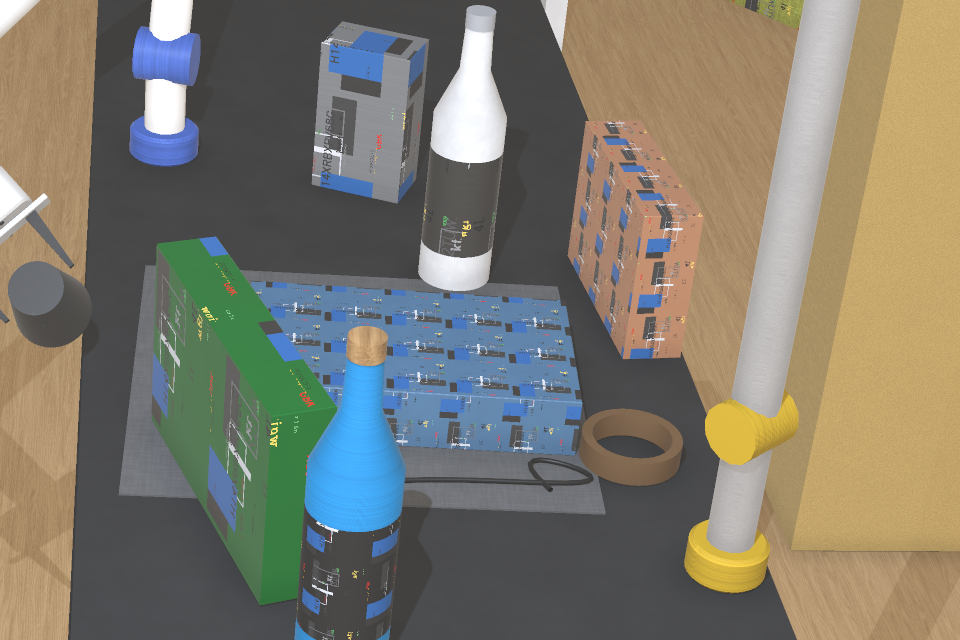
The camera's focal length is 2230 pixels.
How far away from the viewer does the cup located at (x=48, y=304) sit?
Answer: Around 204 centimeters.
Taking depth into account, what's the distance between pixel (x=363, y=178) and the box located at (x=235, y=410)?
Answer: Around 72 centimeters, point to point.
Depth order question: does pixel (x=363, y=178) come after the box located at (x=235, y=410) going away from the camera? Write 1 for yes and 0 for no.
Answer: 1
